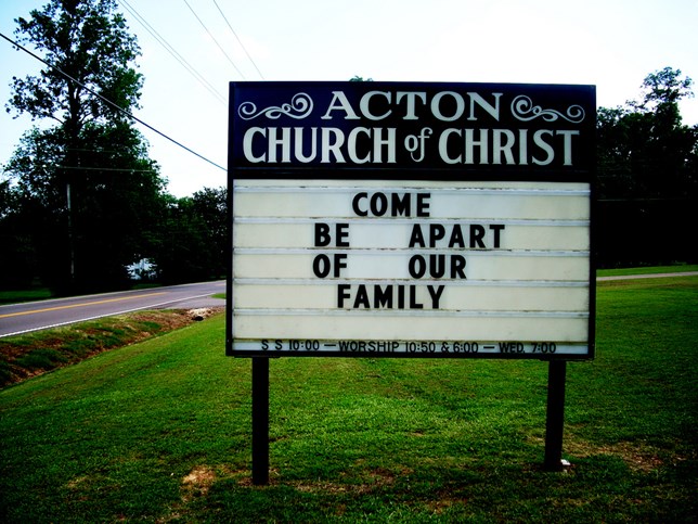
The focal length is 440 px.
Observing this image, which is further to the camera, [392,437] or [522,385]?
[522,385]

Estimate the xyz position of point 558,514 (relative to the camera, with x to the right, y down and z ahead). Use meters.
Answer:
(1.76, 2.12, 3.73)

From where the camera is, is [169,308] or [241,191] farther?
[169,308]

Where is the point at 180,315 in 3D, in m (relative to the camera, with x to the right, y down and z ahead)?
(-7.72, 2.43, 20.33)

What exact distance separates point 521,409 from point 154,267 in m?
59.8

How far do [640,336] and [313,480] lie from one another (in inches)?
374

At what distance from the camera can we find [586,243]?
453 centimetres

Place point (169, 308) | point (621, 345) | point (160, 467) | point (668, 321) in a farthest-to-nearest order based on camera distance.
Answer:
point (169, 308) > point (668, 321) > point (621, 345) > point (160, 467)

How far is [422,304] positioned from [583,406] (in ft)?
12.1

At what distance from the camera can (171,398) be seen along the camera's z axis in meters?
7.18

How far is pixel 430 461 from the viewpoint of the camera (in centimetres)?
477

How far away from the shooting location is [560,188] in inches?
180

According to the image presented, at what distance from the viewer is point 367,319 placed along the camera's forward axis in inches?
177

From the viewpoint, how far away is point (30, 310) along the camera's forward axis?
20.3 meters

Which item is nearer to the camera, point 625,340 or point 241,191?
point 241,191

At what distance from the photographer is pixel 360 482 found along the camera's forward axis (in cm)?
435

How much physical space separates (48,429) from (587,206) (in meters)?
7.32

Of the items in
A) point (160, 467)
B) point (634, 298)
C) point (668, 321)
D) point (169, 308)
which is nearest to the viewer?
point (160, 467)

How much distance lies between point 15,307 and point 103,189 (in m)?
13.8

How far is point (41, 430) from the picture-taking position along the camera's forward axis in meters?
6.06

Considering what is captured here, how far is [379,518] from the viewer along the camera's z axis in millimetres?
3725

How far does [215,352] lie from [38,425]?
4.44 metres

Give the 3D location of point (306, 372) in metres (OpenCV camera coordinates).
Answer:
(-0.82, 2.11, 8.50)
